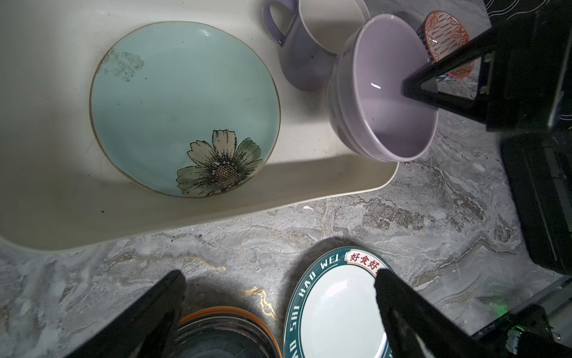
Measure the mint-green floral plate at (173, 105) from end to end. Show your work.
Actual size ≈ 20.6 cm
Opposite edges: (152, 190), (216, 28)
Size in the image = √((216 − 152)² + (190 − 28)²) = 174 px
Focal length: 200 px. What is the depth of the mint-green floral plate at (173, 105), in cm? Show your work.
Depth = focal length × actual size ÷ size in the image = 200 × 20.6 ÷ 174 = 23.7 cm
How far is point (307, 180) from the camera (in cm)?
27.7
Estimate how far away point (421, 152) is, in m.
0.185
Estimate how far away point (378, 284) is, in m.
0.097
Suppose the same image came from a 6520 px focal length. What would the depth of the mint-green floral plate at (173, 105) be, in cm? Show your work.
Depth = focal length × actual size ÷ size in the image = 6520 × 20.6 ÷ 174 = 771.9 cm
